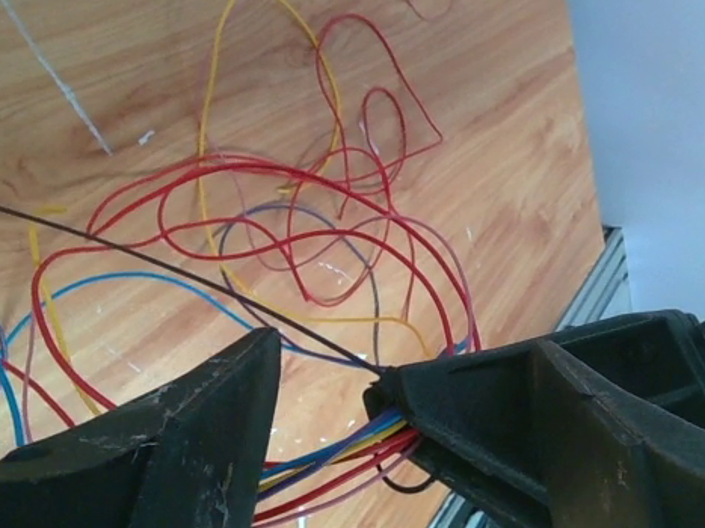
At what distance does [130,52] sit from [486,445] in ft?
0.76

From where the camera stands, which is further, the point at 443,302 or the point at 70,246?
the point at 443,302

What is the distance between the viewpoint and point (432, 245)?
45.2cm

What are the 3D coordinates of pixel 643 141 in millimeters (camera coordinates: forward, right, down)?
(694, 357, -151)

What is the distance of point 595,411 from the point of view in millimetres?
91

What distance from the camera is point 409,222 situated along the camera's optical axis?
0.43m

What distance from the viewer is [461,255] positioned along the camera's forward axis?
0.48m

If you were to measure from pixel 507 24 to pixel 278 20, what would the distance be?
281 millimetres

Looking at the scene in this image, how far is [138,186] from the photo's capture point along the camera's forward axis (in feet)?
0.91

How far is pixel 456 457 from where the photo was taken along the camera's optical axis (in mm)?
143

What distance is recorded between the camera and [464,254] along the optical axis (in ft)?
1.60

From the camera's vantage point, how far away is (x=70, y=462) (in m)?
0.07

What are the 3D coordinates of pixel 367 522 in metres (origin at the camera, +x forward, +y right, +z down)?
(0.409, 0.011, 0.181)

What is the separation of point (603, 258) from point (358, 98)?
0.50 m

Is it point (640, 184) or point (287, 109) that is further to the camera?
point (640, 184)

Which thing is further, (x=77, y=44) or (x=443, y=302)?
(x=443, y=302)

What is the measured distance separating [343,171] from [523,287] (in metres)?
0.28

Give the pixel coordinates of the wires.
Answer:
(341, 454)
